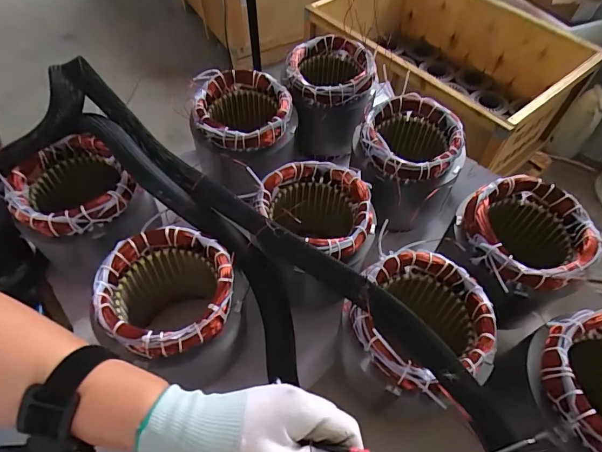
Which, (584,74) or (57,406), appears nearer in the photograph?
(57,406)

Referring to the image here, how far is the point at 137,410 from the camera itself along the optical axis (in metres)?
0.280

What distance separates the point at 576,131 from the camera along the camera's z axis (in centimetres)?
154.4

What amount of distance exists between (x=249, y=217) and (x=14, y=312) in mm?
232

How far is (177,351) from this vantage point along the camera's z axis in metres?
0.376

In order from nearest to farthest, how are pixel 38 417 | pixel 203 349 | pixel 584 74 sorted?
1. pixel 38 417
2. pixel 203 349
3. pixel 584 74

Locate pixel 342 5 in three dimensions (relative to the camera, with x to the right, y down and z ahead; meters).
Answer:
(0.138, -0.737, 1.304)

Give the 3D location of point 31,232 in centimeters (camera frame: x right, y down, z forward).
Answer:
(-31.2, 0.7, 45.4)

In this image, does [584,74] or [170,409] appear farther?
[584,74]

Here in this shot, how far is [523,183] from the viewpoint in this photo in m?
0.464

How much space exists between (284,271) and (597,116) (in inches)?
63.30

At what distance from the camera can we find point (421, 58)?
1.514 meters

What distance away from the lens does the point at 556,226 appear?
47.6cm

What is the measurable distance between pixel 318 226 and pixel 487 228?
20.6 centimetres

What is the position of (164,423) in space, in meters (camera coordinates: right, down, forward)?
(-0.090, 0.130, 0.260)

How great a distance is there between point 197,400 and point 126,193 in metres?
0.287

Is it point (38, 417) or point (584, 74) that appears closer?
point (38, 417)

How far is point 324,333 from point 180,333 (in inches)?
8.58

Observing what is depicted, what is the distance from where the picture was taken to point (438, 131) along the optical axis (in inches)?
21.89

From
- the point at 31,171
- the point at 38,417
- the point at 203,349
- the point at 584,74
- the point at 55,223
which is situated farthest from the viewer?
the point at 584,74

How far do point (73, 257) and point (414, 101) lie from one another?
49.9 centimetres

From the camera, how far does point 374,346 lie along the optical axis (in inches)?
14.33

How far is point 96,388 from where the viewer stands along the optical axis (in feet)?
0.890
